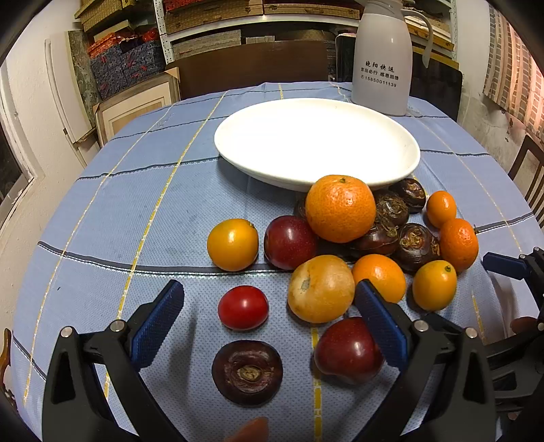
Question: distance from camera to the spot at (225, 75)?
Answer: About 905 mm

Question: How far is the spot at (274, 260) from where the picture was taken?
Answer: About 139 mm

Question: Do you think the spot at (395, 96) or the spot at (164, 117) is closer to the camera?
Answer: The spot at (395, 96)

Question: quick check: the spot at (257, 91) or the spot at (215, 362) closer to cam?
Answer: The spot at (215, 362)

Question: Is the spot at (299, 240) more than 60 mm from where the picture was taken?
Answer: Yes

